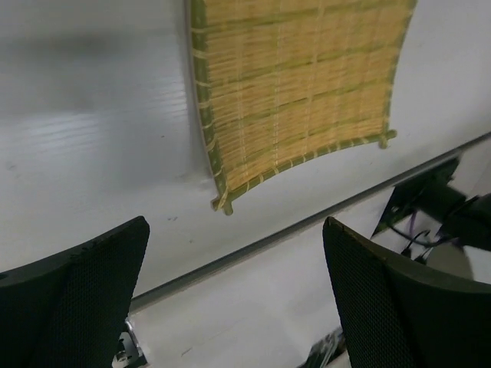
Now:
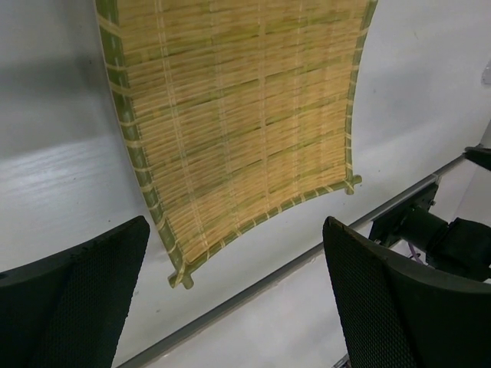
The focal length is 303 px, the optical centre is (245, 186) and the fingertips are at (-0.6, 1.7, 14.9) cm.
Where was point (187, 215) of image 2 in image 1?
[234, 142]
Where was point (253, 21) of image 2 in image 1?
out of view
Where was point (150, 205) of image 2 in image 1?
[204, 123]
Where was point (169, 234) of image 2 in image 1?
[217, 158]
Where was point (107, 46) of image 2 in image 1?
out of view
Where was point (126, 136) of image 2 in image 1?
[194, 46]
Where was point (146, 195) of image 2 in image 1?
[202, 112]
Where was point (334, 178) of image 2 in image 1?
[369, 130]
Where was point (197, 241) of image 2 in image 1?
[239, 171]
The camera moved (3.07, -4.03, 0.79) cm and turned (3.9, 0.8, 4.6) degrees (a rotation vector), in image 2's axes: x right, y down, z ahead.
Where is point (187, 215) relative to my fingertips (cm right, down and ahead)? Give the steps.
Same point in image 1: (234, 142)
Lens distortion: small
With the camera's turn undone = (234, 142) rotated by (-3.9, -0.8, -4.6) degrees = (227, 164)
Parallax in y = 164 - 215 = -51 px
Pixels from centre = 164 - 186 = -22 px
Depth = (focal length · move down - pixels from centre · move ahead) / parallax = (303 · (-4.03) - (-22) · 0.79) / (-51) = (-1221.09 - (-17.38)) / (-51) = -1203.71 / (-51) = 23.6 cm
Right of the camera = (x - centre x) · depth / focal length = (187 - 245) · 23.6 / 303 = -4.5 cm
Down from the camera = (y - centre y) · depth / focal length = (215 - 186) · 23.6 / 303 = 2.3 cm
From the fingertips = (right, down, depth) - fingertips = (-4.5, 2.3, 23.6) - (-0.6, 1.7, 14.9) = (-3.9, 0.6, 8.7) cm
Between the fingers? no
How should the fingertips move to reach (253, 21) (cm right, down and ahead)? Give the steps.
Same point in image 1: out of view, so can't triangulate
Depth by eye ≈ 19.4 cm
Right of the camera = (x - centre x) · depth / focal length = (253 - 245) · 19.4 / 303 = 0.5 cm
Down from the camera = (y - centre y) · depth / focal length = (21 - 186) · 19.4 / 303 = -10.6 cm
From the fingertips = (right, down, depth) - fingertips = (0.5, -10.6, 19.4) - (-0.6, 1.7, 14.9) = (1.1, -12.3, 4.5) cm
Between the fingers? no
